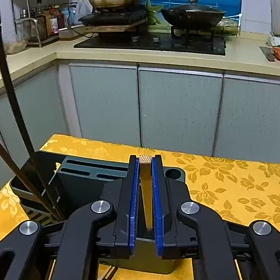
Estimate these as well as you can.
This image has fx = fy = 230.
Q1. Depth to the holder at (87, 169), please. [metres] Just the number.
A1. 0.281

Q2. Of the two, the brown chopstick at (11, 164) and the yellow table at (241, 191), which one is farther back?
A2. yellow table

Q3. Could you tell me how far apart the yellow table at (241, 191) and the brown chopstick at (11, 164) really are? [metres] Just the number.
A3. 0.417

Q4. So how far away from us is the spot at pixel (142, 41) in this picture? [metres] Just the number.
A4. 1.068

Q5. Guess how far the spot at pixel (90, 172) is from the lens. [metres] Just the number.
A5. 0.277

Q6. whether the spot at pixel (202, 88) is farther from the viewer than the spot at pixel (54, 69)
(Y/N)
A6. N

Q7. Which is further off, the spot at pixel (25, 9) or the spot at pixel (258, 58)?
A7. spot at pixel (25, 9)

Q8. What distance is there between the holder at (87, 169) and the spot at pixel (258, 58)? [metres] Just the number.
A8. 0.892

